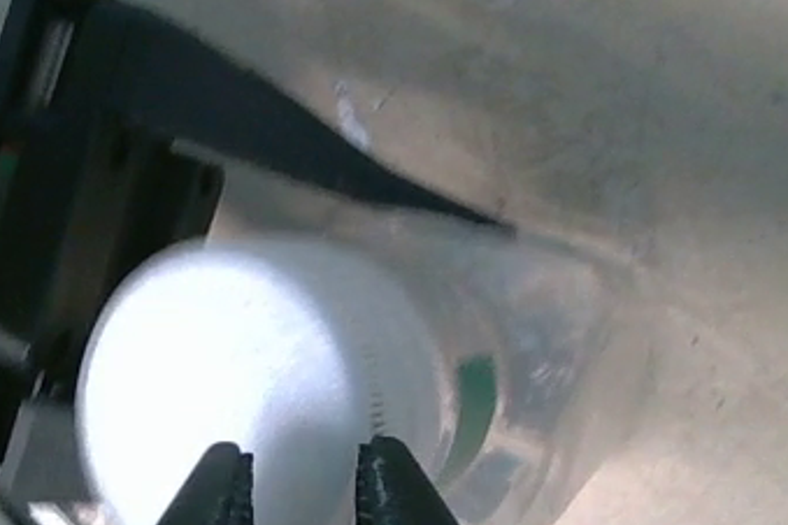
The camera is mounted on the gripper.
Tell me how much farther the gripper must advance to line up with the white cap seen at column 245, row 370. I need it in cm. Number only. 0.8
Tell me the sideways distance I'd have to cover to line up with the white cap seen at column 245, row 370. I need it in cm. left 0.7
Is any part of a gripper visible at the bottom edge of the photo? Yes, two dark tips are visible.
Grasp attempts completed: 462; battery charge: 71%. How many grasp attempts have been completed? 462 grasp attempts.
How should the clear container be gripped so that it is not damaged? Gently, with even pressure on opposite sides.
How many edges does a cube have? Twelve edges.
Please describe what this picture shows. The picture shows a clear container with a round white top and a green mark, lying on a pale, scuffed surface beside dark mechanical parts, with two dark gripper tips at the bottom edge.
